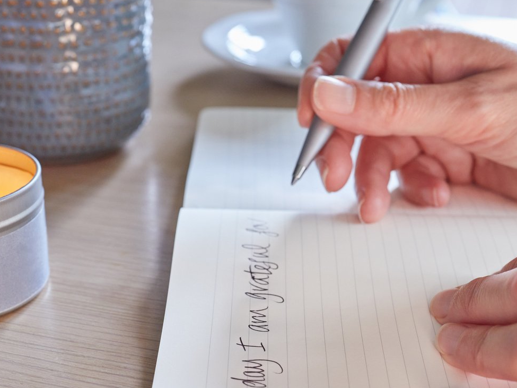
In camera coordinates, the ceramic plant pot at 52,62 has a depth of 0.484 meters.
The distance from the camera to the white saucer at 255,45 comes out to 0.664 meters.
